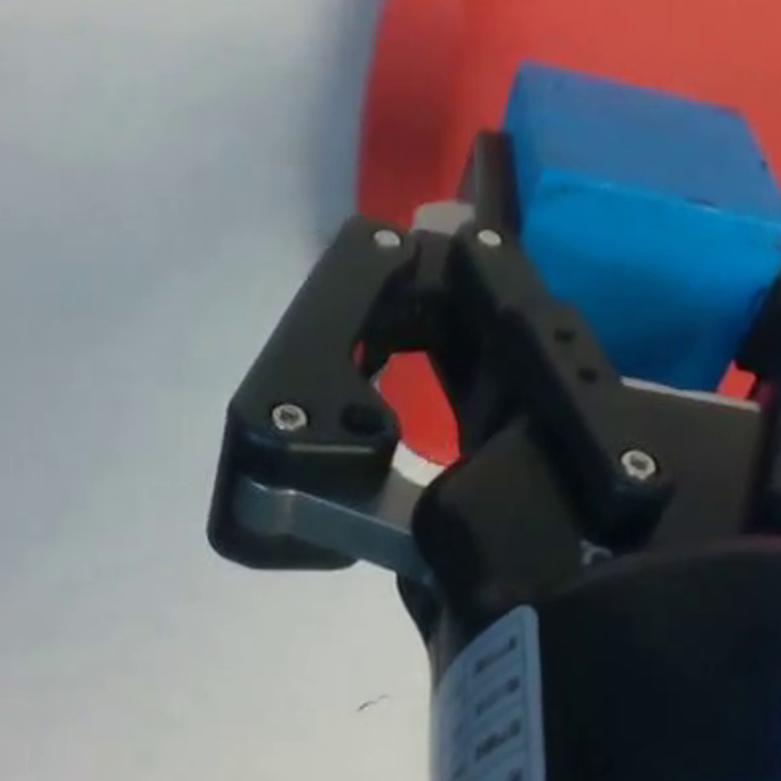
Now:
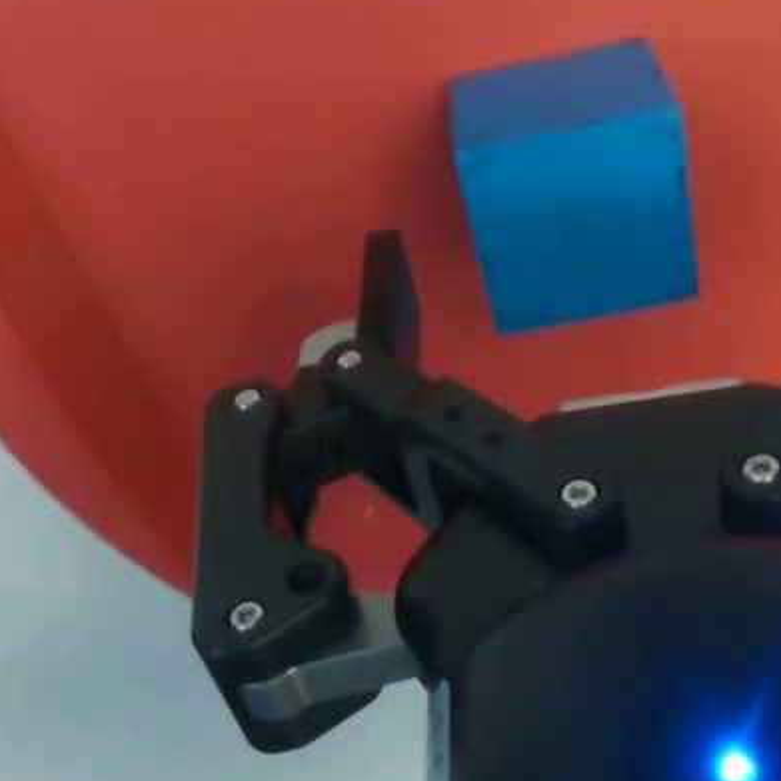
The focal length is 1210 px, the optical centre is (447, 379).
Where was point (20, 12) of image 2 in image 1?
out of view
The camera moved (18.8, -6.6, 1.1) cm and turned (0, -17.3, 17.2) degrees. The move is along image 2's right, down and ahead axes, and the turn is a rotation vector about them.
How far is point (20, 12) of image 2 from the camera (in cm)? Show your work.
Same point in image 1: out of view, so can't triangulate
Estimated depth ≈ 29.4 cm
